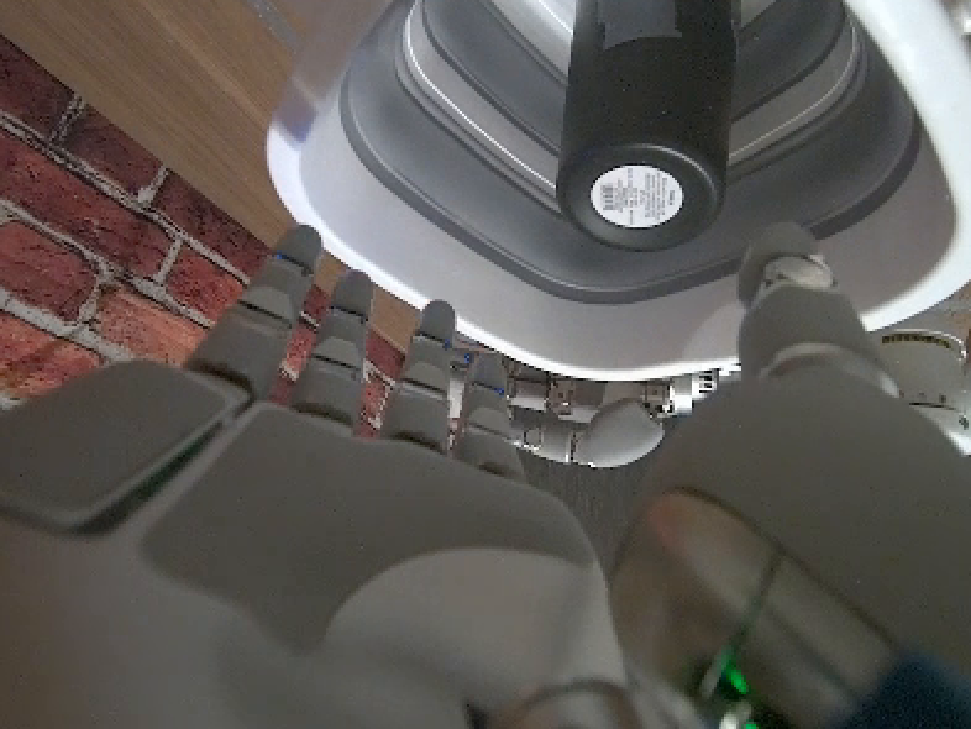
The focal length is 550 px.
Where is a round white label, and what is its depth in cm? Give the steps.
Position in the image: (636, 193)
Edges: (591, 197), (683, 197)
Span in the image = 683 - 591 = 92 px
True span ≈ 3.8 cm
Depth = focal length * true span / span in the image = 550 * 3.8 / 92 = 22.7 cm
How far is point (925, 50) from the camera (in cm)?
13.2
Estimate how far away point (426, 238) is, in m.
0.296
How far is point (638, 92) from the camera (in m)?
0.218
